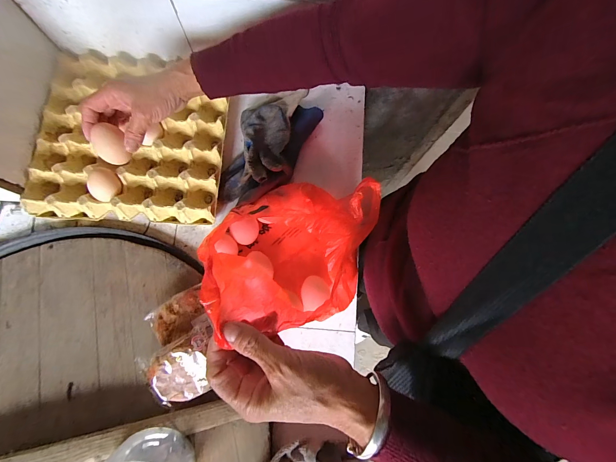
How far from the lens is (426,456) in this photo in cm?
19.9

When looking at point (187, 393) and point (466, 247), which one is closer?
point (466, 247)

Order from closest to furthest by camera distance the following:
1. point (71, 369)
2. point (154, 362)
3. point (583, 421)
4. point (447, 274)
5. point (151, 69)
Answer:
point (583, 421), point (447, 274), point (154, 362), point (71, 369), point (151, 69)

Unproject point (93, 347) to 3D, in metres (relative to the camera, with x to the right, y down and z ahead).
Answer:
(-0.309, 0.168, 0.404)

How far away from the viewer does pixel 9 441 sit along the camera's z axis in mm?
374

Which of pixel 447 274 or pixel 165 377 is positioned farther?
pixel 165 377

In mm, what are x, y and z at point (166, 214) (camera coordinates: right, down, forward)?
(-224, -27, 444)

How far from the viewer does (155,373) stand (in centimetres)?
35.3

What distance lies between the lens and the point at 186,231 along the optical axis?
0.457 metres

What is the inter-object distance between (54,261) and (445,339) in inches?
21.71

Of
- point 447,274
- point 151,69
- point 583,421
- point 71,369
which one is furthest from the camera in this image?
point 151,69

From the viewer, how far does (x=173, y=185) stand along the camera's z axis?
1.480 ft

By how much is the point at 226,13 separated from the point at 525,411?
55.1 centimetres

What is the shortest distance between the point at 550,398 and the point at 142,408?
453 millimetres

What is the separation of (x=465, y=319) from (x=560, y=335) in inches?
2.32

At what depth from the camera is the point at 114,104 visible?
0.357 meters

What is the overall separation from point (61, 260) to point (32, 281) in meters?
0.055

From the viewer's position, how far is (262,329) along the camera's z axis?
24.1cm

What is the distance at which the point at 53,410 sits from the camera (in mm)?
389

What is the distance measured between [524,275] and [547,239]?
0.026 metres

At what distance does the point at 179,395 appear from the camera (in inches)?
14.37

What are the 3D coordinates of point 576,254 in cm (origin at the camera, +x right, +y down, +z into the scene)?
(13.9, 1.2, 14.5)

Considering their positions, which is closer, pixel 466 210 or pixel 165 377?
pixel 466 210
